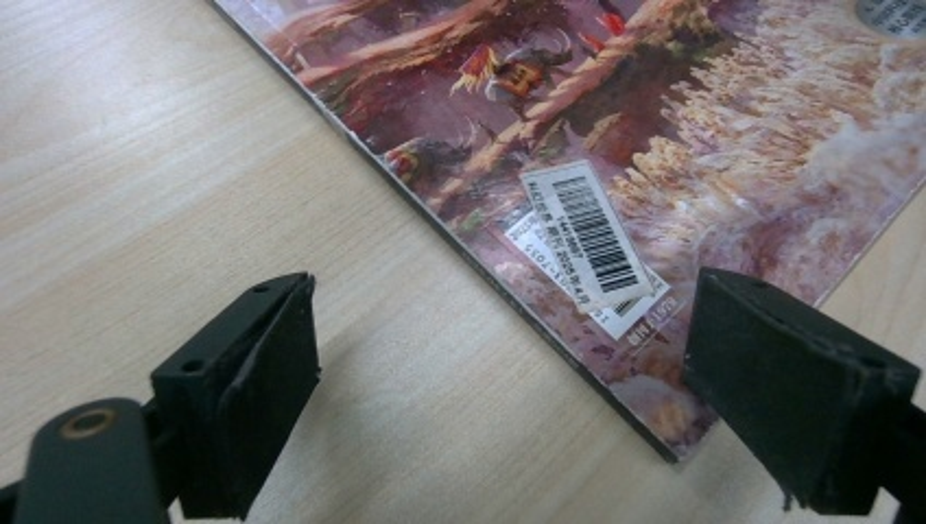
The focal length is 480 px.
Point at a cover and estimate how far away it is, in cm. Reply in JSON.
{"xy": [723, 112], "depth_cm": 13.4}
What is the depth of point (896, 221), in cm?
12.5
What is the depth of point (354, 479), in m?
0.097
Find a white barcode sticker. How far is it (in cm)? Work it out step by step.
Location: (590, 245)
Opposite edges: (552, 252), (617, 219)
Span in pixels = √((617 − 552)² + (252 − 219)²) = 73 px
Real span ≈ 1.9 cm
Distance = focal length × real span ÷ span in pixels = 480 × 1.9 ÷ 73 = 12.5 cm
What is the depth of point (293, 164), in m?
0.134
